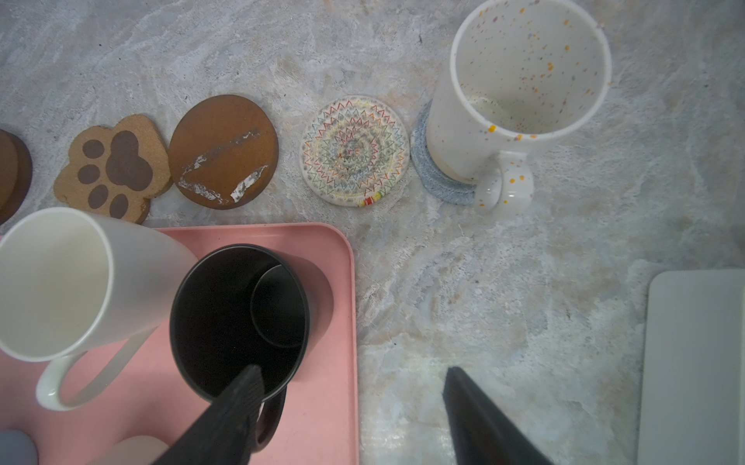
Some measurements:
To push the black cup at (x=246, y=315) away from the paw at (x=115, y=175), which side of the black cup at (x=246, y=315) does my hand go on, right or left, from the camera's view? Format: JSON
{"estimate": "left"}
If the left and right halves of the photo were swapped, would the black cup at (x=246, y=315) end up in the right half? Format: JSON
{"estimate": "yes"}
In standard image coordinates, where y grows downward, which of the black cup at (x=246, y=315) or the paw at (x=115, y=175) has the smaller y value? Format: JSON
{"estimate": "the paw"}
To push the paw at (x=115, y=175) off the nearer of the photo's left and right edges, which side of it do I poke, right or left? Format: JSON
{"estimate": "right"}
